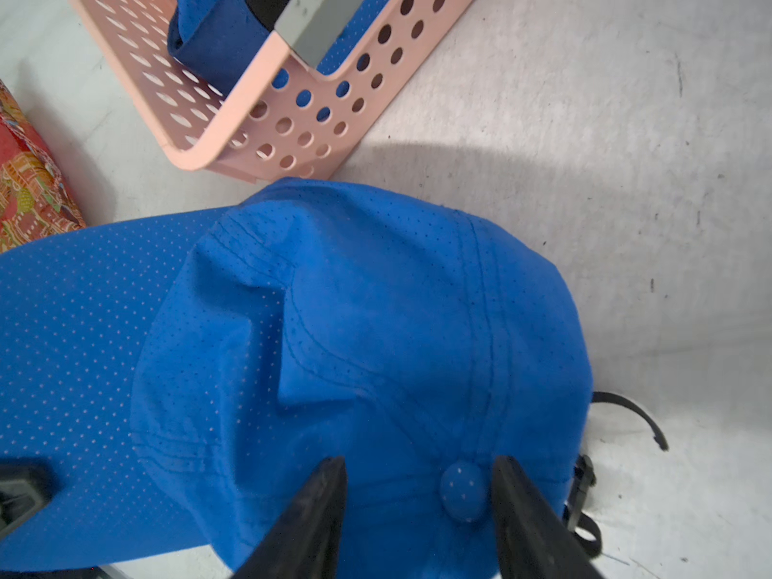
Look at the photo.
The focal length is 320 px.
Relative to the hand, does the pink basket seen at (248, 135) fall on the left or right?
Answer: left
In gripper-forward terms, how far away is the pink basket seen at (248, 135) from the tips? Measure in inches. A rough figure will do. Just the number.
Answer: 3
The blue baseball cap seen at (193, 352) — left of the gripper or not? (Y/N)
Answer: Y
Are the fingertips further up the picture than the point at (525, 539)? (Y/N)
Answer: Y
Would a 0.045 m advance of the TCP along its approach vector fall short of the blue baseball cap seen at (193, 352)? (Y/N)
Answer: N
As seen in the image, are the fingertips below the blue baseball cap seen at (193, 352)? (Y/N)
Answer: Y
